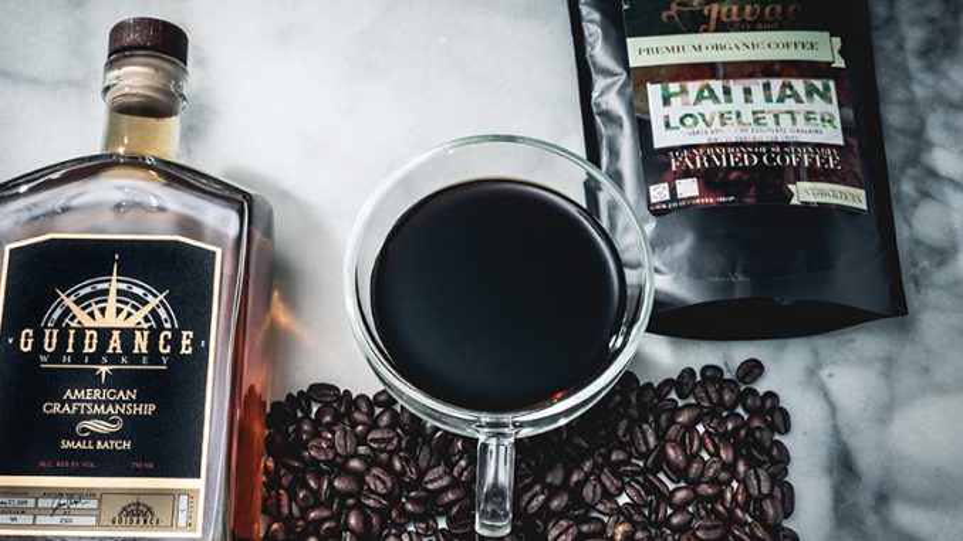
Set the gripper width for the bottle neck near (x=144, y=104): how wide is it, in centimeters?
About 3.3 cm.

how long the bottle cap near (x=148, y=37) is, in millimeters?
close to 32 mm

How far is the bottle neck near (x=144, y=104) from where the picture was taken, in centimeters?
Looks like 62.7 cm.

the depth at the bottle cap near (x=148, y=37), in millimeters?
618 mm or so.

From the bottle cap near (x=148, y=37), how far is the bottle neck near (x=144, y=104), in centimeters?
Approximately 2.9 cm.

